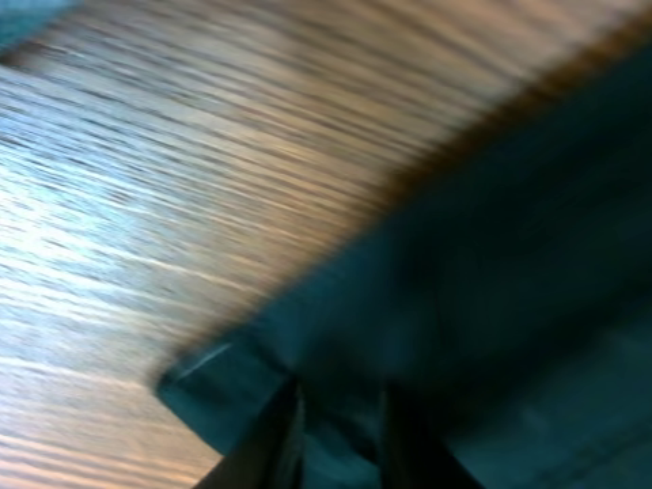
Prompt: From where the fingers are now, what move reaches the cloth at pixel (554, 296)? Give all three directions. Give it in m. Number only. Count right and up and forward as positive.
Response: [0.045, 0.022, 0.007]

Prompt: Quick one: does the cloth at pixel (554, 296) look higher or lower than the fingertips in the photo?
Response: higher

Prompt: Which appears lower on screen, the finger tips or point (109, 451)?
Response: point (109, 451)

